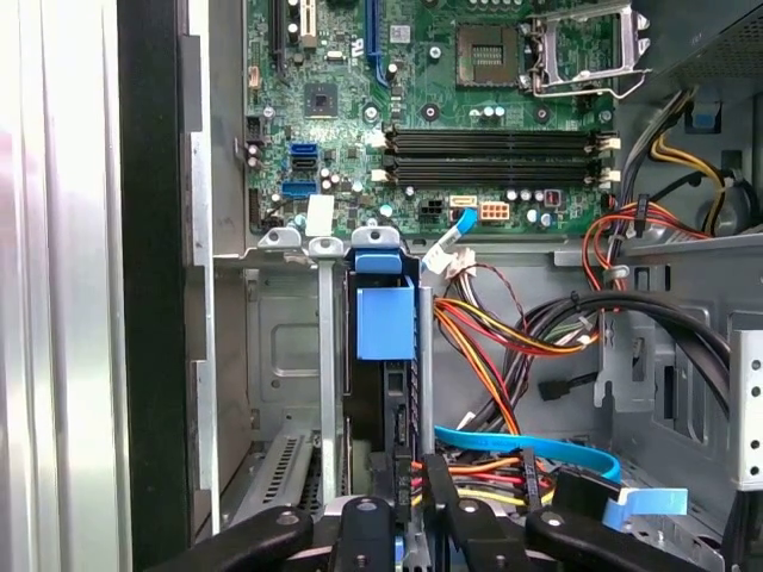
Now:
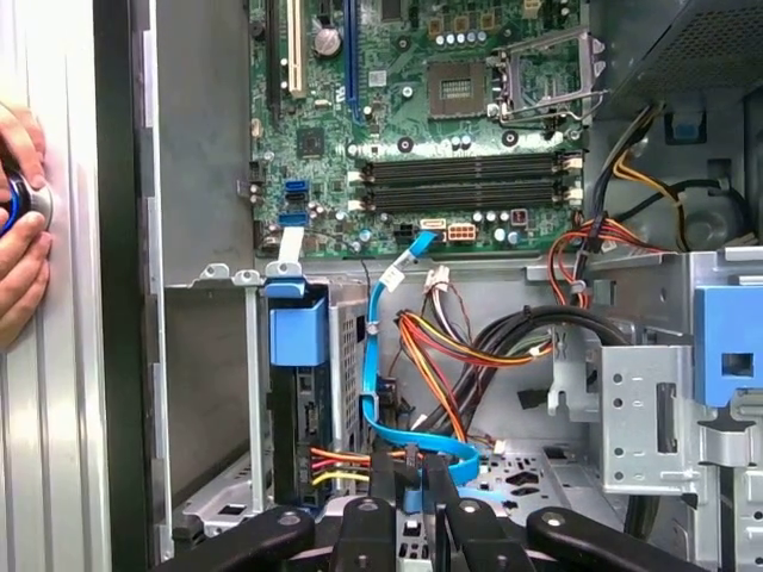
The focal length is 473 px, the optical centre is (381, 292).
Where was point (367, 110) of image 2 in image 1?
[393, 68]
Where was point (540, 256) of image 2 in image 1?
[566, 241]
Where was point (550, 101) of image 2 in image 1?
[589, 77]
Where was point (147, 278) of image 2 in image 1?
[190, 242]
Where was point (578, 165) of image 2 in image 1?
[617, 145]
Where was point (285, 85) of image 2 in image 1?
[294, 29]
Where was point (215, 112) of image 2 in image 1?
[217, 48]
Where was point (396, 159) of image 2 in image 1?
[421, 127]
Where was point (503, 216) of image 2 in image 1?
[538, 196]
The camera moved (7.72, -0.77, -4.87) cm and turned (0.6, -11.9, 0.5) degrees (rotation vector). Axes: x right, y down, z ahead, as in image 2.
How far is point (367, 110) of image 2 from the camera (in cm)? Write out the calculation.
Same point in image 1: (393, 68)
Lens distortion: small
With the camera's turn undone = (393, 68) rotated by (-0.6, 11.9, -0.5) degrees = (491, 68)
Shift in x = 491 − 367 = 124 px
Pixels from centre = 491 − 381 = 110 px
Depth = (focal length × move right − pixels from centre × move ahead) / shift = (473 × 7.72 − 110 × (-4.87)) / 124 = (3651.56 − (-535.7)) / 124 = 4187.26 / 124 = 33.8 cm
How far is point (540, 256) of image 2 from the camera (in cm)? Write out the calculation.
Same point in image 1: (566, 241)
Lens distortion: small
With the camera's turn undone = (566, 241) rotated by (-0.6, 11.9, -0.5) degrees = (690, 238)
Shift in x = 690 − 540 = 150 px
Pixels from centre = 690 − 381 = 309 px
Depth = (focal length × move right − pixels from centre × move ahead) / shift = (473 × 7.72 − 309 × (-4.87)) / 150 = (3651.56 − (-1504.83)) / 150 = 5156.39 / 150 = 34.4 cm
